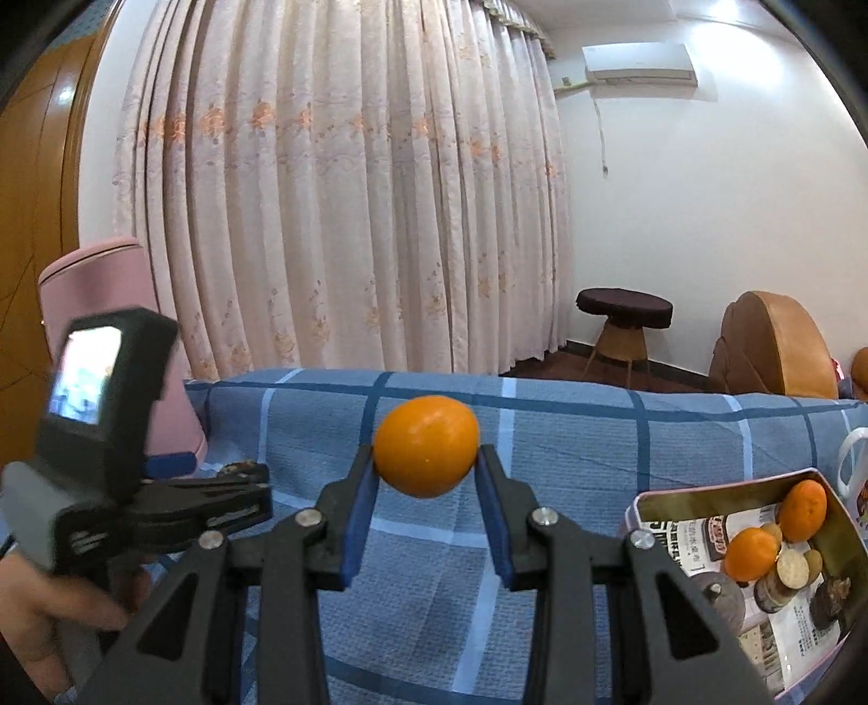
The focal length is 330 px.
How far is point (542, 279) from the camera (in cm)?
198.9
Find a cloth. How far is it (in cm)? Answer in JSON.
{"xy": [426, 625], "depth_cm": 13.8}
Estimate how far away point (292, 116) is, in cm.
76.2
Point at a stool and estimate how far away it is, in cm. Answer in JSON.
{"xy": [631, 312], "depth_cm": 155.9}
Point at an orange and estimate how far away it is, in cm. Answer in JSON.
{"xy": [426, 444], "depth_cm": 10.4}
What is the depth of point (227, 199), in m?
0.728
